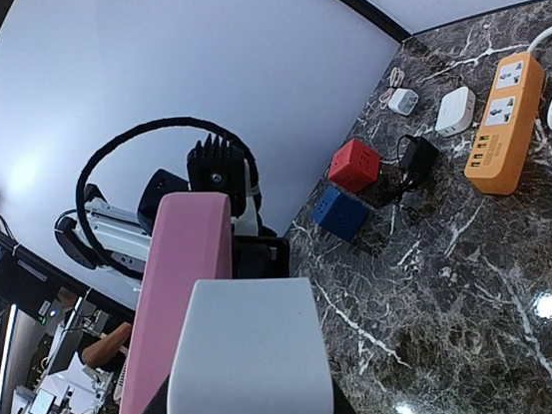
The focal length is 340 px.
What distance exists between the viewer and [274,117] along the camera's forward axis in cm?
76.5

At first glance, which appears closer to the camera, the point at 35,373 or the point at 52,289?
the point at 52,289

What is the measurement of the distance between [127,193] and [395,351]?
2.264ft

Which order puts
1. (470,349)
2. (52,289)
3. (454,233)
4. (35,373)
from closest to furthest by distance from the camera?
(470,349), (454,233), (52,289), (35,373)

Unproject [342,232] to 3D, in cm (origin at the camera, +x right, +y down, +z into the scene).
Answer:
(10.0, 3.9, 50.5)

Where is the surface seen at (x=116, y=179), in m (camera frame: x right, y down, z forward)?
(-0.384, -0.067, 0.761)

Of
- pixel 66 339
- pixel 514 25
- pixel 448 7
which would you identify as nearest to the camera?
pixel 514 25

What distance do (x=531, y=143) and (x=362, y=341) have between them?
0.28m

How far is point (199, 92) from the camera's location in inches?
28.88

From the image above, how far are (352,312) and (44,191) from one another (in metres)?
0.79

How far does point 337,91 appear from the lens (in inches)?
30.12

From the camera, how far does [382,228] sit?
1.478 ft

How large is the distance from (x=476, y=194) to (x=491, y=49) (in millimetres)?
234

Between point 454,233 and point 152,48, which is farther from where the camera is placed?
point 152,48

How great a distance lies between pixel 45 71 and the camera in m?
0.67

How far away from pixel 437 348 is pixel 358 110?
62.7 cm

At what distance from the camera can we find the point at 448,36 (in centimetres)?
50.5

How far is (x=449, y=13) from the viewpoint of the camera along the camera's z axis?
0.53 m

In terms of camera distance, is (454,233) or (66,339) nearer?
(454,233)

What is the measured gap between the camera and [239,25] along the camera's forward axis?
0.70m

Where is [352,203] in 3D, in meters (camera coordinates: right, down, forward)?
(0.114, -0.006, 0.498)

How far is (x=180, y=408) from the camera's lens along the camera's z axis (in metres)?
0.07

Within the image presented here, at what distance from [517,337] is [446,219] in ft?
0.54
